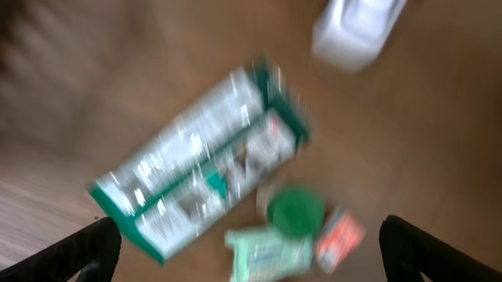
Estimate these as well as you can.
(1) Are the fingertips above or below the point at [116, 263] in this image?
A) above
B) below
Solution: A)
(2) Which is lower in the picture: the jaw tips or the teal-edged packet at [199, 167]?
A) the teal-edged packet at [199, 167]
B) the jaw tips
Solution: B)
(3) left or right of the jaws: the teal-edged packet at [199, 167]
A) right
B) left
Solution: B)
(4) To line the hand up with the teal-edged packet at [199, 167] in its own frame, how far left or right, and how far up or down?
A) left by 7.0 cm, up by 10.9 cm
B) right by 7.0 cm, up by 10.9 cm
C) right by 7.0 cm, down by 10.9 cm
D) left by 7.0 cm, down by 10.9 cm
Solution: D)
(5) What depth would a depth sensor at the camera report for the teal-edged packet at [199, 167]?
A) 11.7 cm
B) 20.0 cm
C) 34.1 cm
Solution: C)
